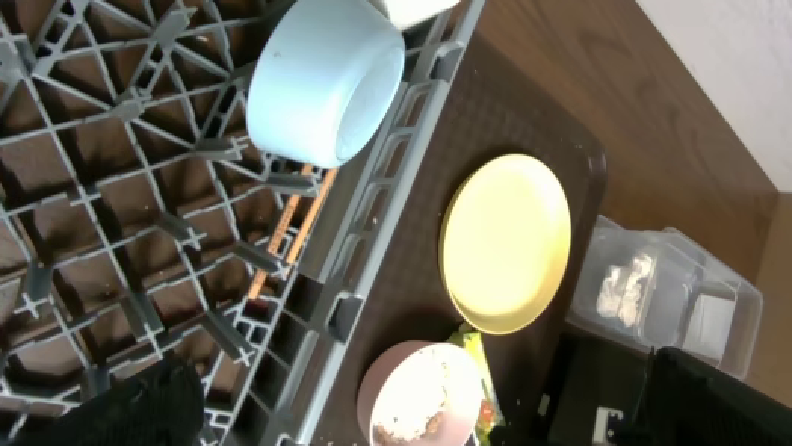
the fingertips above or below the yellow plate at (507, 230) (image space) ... below
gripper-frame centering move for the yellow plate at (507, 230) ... 0.093 m right and 0.181 m down
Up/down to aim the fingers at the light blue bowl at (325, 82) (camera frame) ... up
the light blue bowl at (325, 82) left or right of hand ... left
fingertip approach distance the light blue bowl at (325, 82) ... 0.194 m
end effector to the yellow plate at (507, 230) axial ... 0.383 m
